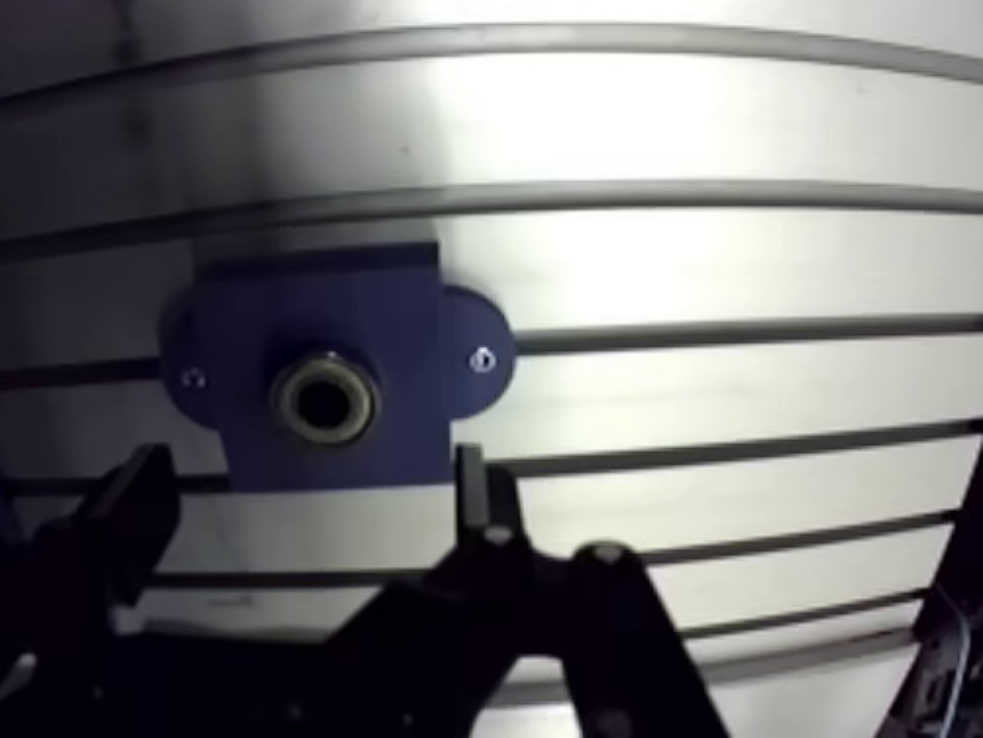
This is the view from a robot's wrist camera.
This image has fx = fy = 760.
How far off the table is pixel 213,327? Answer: 0.024 m
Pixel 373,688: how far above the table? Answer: 0.168 m
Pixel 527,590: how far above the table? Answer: 0.137 m
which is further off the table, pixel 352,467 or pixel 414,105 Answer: pixel 352,467
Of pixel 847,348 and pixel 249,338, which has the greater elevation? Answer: pixel 249,338
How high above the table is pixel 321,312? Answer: 0.024 m
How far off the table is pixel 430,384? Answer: 0.025 m
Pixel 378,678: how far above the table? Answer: 0.166 m
